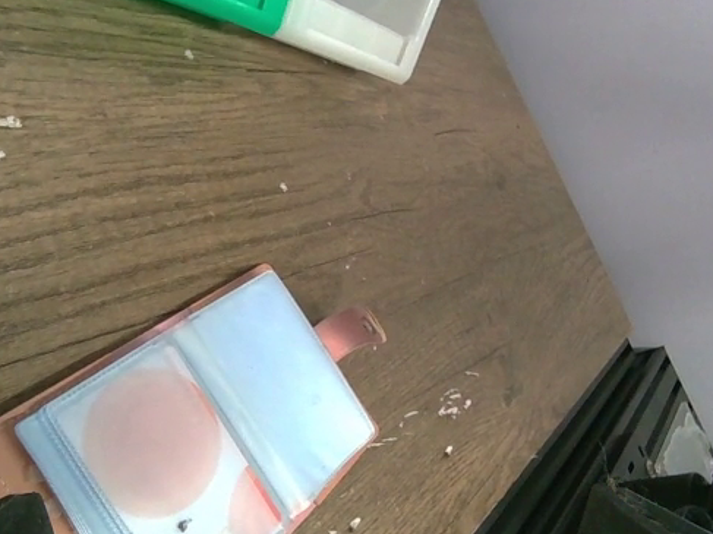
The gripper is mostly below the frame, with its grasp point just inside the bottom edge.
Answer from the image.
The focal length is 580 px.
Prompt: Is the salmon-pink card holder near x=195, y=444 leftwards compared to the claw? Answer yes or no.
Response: Yes

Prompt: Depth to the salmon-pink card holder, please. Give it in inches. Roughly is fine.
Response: Approximately 9 in

